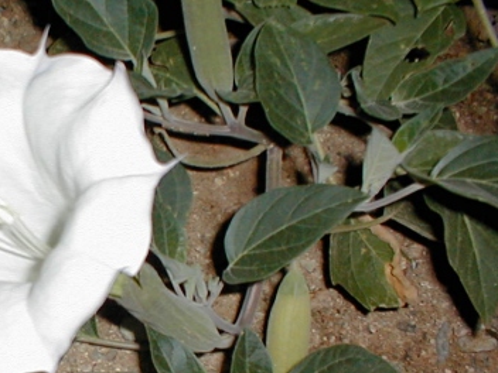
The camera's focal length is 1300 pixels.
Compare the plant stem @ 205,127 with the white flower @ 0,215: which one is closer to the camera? The white flower.
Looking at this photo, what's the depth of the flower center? I'd estimate 47.9 cm.
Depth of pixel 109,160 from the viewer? Close to 41.5 cm.
